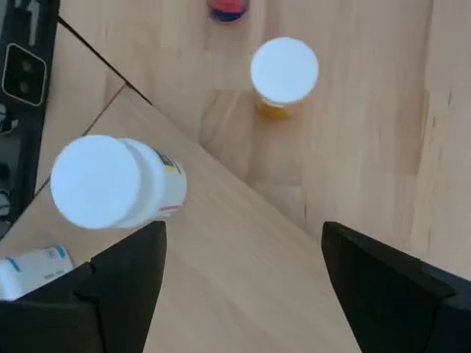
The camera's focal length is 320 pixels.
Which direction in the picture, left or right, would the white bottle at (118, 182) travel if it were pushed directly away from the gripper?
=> Left.
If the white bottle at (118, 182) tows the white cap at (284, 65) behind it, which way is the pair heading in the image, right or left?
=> Left.
